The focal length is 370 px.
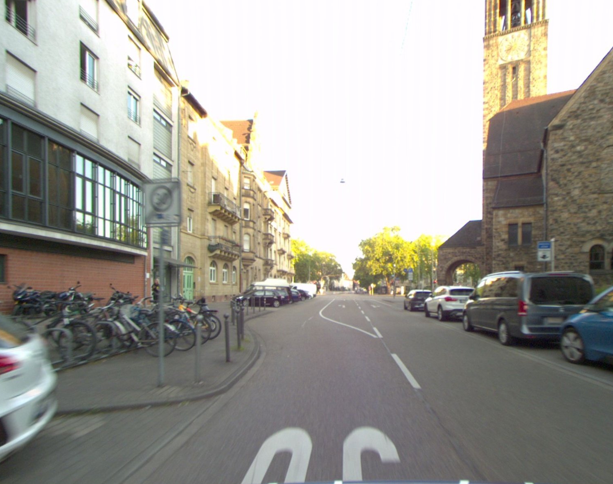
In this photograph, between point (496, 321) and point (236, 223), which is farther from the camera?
point (236, 223)

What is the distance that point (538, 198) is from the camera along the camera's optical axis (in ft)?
77.9

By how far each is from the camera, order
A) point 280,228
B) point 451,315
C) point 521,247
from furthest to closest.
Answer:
point 280,228, point 521,247, point 451,315

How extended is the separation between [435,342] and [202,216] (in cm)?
2514

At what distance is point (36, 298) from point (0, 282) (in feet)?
3.97

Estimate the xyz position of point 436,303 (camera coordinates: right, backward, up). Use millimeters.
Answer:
(6093, -16619, -2856)

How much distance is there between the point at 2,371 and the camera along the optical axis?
9.90 feet

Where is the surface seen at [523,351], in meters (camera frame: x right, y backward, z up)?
(5.35, -8.43, -2.66)

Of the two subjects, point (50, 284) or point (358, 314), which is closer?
point (50, 284)

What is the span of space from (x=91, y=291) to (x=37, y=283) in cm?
304

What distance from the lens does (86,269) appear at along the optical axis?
59.6 feet

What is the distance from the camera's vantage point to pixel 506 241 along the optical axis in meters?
23.6

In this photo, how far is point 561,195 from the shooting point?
2042cm

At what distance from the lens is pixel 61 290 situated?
16.5 m

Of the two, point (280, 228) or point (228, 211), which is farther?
point (280, 228)

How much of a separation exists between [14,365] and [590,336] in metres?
7.80

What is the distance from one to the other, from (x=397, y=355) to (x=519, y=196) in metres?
21.5

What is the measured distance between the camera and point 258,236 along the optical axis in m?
51.1

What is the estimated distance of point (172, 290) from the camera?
26.9 metres

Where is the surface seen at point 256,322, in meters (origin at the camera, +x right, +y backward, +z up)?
(-2.41, -18.55, -4.09)

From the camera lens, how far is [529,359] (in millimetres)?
7515

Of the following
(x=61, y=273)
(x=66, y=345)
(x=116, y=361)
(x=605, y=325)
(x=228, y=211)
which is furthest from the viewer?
(x=228, y=211)

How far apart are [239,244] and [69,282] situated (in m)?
20.1
